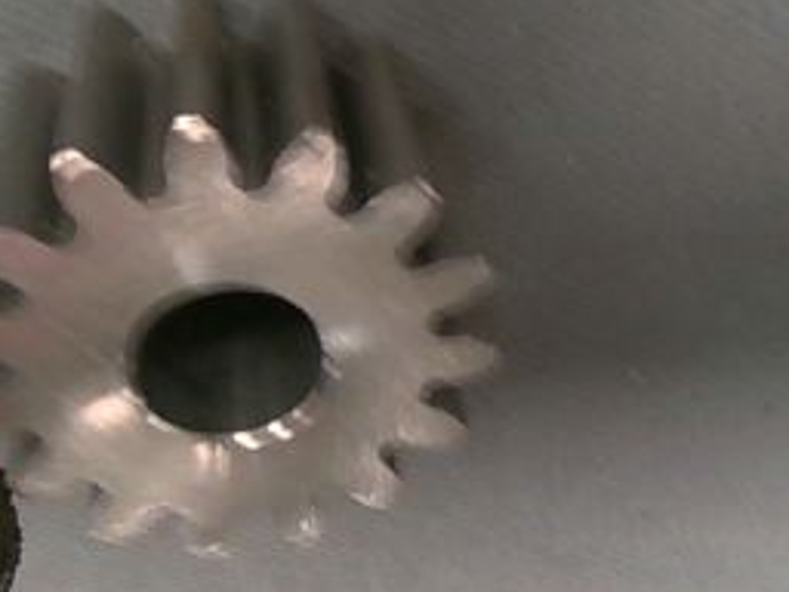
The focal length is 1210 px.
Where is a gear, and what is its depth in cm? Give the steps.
Position in the image: (223, 343)
Endpoints: (138, 535), (325, 52)
Size in the image = √((325 − 138)² + (535 − 52)²) = 518 px
Actual size ≈ 4.3 cm
Depth = focal length × actual size / size in the image = 1210 × 4.3 / 518 = 10.0 cm
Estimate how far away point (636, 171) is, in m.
0.120
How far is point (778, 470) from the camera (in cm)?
14.9
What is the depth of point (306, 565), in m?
0.145
